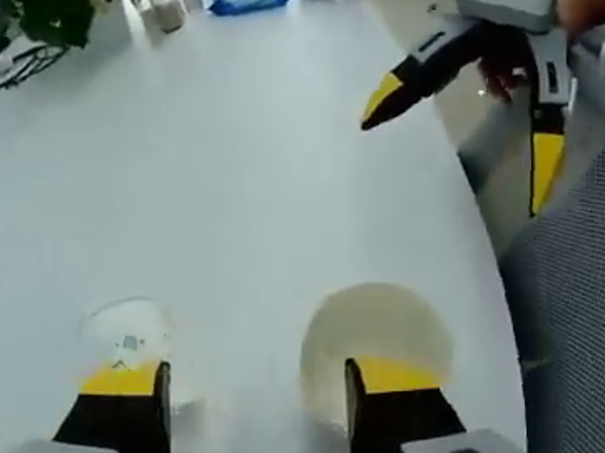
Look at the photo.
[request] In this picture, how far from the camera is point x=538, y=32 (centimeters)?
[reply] Roughly 17.9 cm from the viewpoint.
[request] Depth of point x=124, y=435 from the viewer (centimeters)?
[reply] The depth is 6.4 cm.
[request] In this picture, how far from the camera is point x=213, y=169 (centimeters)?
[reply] Approximately 37.7 cm.
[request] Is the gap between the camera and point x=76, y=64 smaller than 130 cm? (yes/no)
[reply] Yes.
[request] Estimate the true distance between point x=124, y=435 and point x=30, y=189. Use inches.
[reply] That's roughly 18.3 in.
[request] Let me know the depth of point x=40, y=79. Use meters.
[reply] That's 0.578 m.
